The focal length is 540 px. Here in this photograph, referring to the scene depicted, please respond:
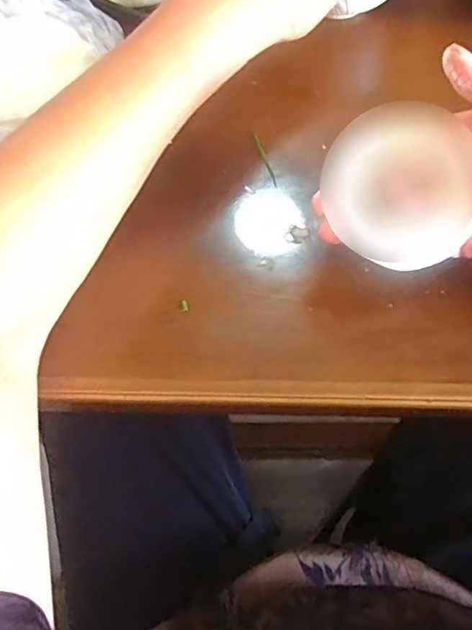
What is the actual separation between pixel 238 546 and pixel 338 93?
16.73 inches

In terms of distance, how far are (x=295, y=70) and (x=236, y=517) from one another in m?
0.424

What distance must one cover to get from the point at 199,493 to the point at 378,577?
17.8 centimetres

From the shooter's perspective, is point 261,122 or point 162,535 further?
point 162,535

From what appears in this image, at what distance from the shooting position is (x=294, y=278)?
32.0 cm

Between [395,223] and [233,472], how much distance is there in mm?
422

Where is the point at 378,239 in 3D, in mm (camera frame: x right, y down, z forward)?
(74, -39, 276)

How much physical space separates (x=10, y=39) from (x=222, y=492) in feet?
1.427

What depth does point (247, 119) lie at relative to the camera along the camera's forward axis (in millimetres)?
382

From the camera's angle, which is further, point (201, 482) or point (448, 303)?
point (201, 482)

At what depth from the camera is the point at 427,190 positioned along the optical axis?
0.263m

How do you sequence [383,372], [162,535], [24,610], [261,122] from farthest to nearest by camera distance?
[162,535]
[261,122]
[383,372]
[24,610]

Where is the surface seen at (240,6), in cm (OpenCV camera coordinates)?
(0.3, -17.5, 29.9)

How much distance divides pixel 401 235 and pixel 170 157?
176 millimetres

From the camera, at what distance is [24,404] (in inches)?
10.67

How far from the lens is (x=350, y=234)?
277 millimetres

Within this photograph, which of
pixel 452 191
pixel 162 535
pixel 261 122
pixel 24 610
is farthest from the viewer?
pixel 162 535

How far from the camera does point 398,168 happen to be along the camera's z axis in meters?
0.260

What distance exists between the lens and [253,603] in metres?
0.432

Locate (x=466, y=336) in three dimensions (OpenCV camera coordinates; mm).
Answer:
(134, 13, 307)

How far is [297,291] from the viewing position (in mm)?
317

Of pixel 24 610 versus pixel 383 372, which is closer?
pixel 24 610

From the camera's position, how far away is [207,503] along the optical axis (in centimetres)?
54.1
